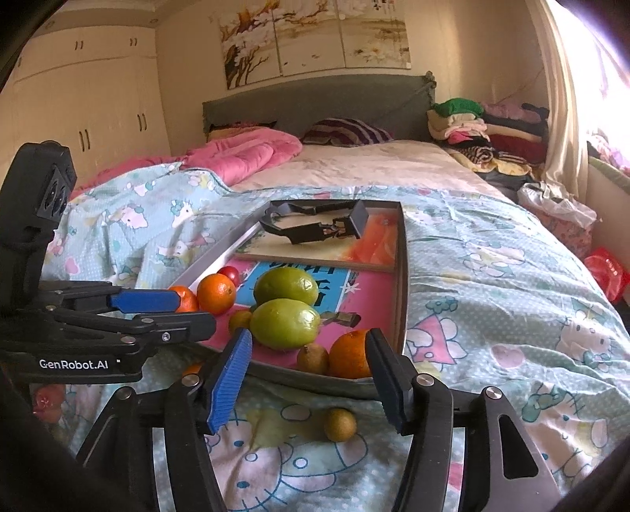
- How far back from the lens is the spot at pixel (x=230, y=180)?
- 0.702m
- Please determine whether the spot at pixel (x=279, y=422) is closer to the camera than the spot at pixel (x=498, y=253).
- Yes
- For my depth test, please say which of the spot at pixel (x=388, y=257) and the small brownish fruit at (x=341, y=423) is the farther object.
- The spot at pixel (x=388, y=257)
- which of the spot at pixel (x=184, y=175) and the spot at pixel (x=315, y=453) does the camera see from farther away
- The spot at pixel (x=184, y=175)
